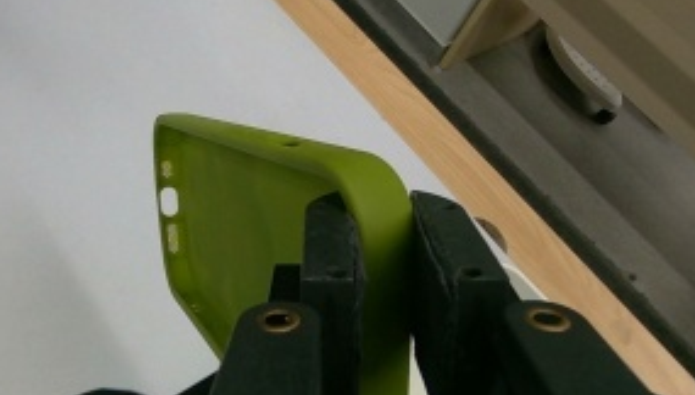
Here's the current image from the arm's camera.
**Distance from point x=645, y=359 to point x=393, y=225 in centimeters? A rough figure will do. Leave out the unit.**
49

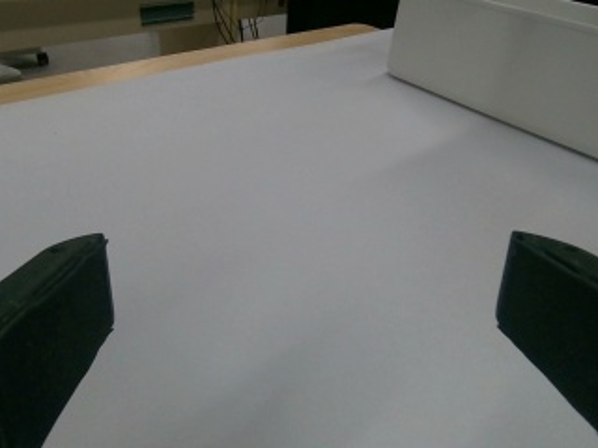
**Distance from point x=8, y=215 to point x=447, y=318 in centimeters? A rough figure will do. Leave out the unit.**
25

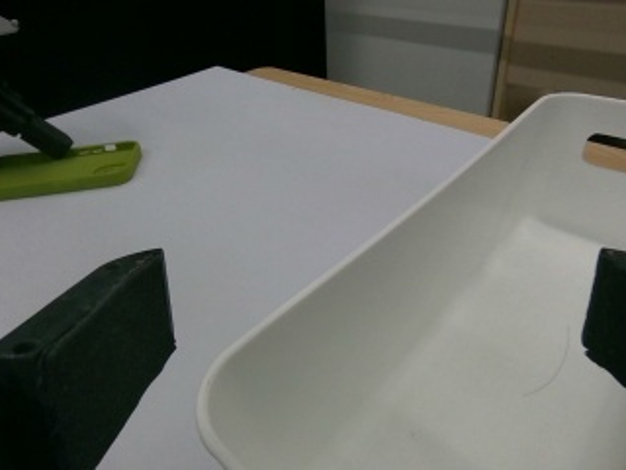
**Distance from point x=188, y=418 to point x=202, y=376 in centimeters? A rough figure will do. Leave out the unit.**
2

